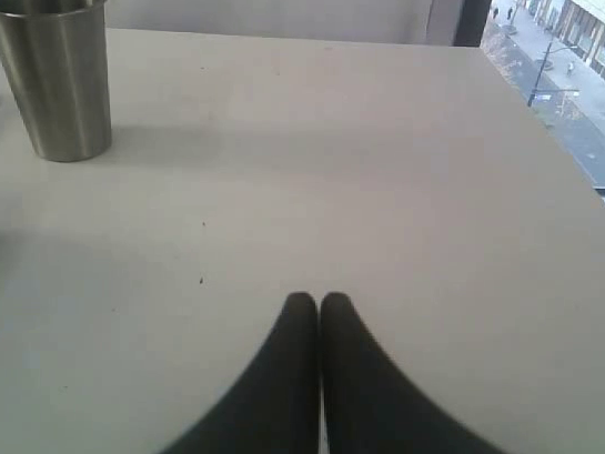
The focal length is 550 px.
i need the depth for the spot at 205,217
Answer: 38.9 centimeters
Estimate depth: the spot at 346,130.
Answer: 51.4 centimeters
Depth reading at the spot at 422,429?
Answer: 7.0 centimeters
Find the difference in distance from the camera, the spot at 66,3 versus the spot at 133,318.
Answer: 9.5 centimeters
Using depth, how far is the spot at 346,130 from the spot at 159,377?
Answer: 30.8 centimeters
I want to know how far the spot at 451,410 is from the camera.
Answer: 28.1 centimeters
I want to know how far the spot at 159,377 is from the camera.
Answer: 28.1 centimeters
